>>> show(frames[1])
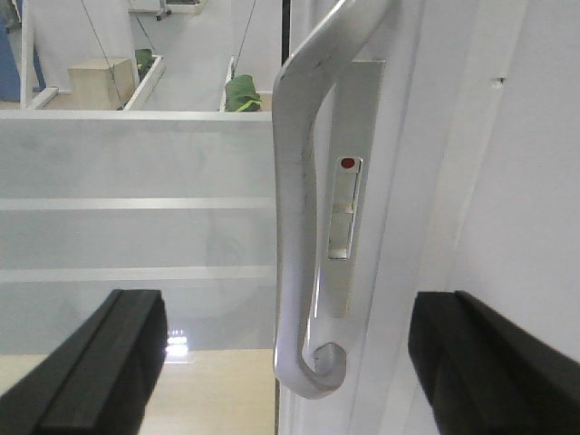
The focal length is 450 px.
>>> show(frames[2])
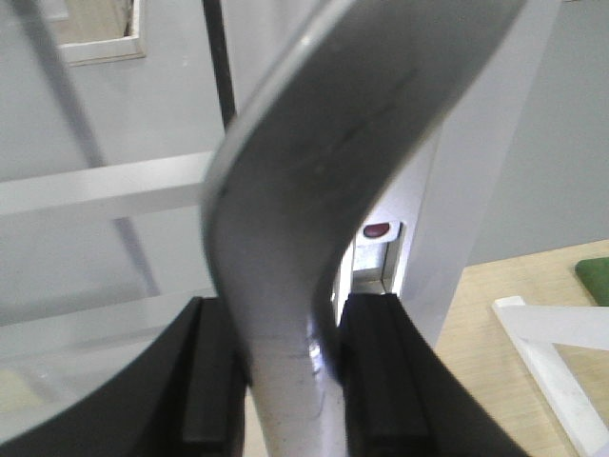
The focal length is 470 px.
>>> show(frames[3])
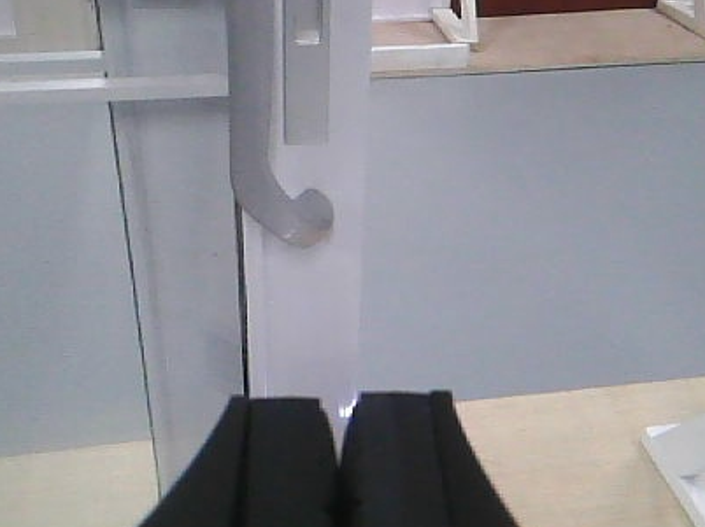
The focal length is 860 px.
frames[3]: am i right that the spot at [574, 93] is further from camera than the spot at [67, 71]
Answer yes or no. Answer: Yes
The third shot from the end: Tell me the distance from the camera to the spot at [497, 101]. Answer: Estimated at 11 inches.
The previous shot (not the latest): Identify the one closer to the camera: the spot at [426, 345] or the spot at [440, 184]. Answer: The spot at [426, 345] sits closer.
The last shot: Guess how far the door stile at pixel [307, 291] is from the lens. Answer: It's about 22 inches away.
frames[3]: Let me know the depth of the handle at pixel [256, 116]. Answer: Estimated at 17 inches.
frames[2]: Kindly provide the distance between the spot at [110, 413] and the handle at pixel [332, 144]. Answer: Around 2 inches.
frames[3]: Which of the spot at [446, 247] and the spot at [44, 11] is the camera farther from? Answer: The spot at [446, 247] is the farther one.
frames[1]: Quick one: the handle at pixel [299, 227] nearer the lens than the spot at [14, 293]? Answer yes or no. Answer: Yes
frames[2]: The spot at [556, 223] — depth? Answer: Somewhere near 55 inches.
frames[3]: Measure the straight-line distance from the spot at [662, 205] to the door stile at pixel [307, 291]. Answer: About 69 inches.
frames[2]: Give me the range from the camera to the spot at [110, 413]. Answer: About 3 inches from the camera.
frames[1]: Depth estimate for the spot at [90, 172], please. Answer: Looks like 12 inches.
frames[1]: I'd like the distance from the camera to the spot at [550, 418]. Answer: Maybe 3 inches.
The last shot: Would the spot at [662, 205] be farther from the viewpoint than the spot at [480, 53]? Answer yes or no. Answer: No
